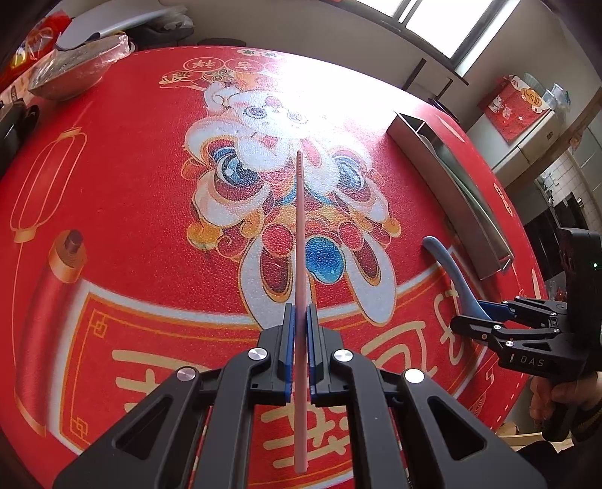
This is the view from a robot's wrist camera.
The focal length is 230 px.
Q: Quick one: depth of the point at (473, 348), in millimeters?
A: 188
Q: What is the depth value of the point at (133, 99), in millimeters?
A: 194
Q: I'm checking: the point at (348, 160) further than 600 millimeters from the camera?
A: nope
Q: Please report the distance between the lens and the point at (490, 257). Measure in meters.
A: 0.217
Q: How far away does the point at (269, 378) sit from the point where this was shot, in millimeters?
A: 71
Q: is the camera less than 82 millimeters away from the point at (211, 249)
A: nope
